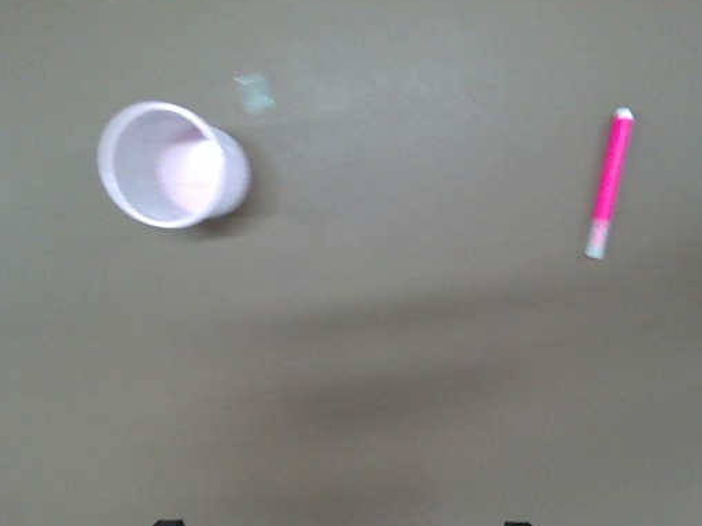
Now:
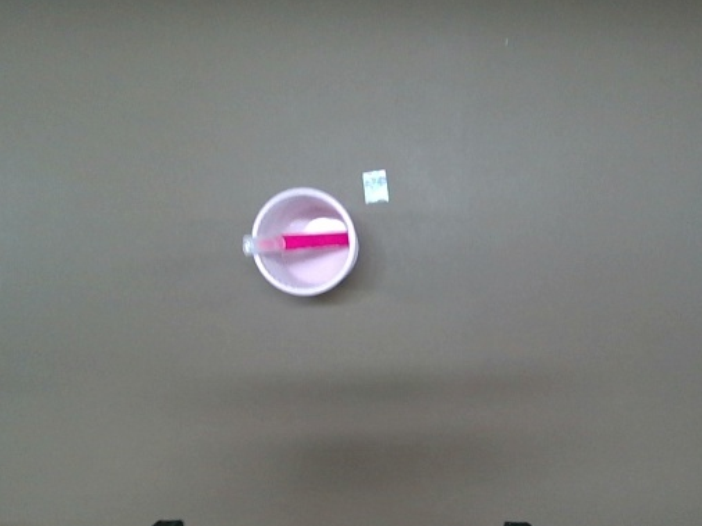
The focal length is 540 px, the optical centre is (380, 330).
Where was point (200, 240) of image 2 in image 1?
[67, 179]
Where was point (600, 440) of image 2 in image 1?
[537, 353]
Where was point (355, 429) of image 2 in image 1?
[275, 369]
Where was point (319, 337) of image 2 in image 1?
[220, 274]
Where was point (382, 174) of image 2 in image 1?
[261, 77]
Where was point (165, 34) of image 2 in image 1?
out of view
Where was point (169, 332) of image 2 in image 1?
[55, 286]
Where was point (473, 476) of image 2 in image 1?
[407, 405]
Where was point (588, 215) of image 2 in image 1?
[503, 102]
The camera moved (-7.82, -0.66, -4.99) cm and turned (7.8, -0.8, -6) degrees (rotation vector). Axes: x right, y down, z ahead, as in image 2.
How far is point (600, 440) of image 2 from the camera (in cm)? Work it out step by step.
Same point in image 1: (537, 353)
Lens distortion: small
Without the rotation = (537, 353) rotated by (-7.8, 0.8, 6) degrees = (541, 445)
Shift in x = 541 - 600 = -59 px
Pixels from centre = 541 - 380 = 161 px
Depth = (focal length × move right - pixels from centre × move ahead) / shift = (540 × (-7.82) - 161 × (-4.99)) / (-59) = (-4222.8 - (-803.39)) / (-59) = -3419.41 / (-59) = 58.0 cm
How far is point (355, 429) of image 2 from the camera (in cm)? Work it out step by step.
Same point in image 1: (275, 369)
Lens distortion: small
Without the rotation = (275, 369) rotated by (-7.8, 0.8, 6) degrees = (274, 433)
Shift in x = 274 - 355 = -81 px
Pixels from centre = 274 - 380 = -106 px
Depth = (focal length × move right - pixels from centre × move ahead) / shift = (540 × (-7.82) - (-106) × (-4.99)) / (-81) = (-4222.8 - 528.94) / (-81) = -4751.74 / (-81) = 58.7 cm
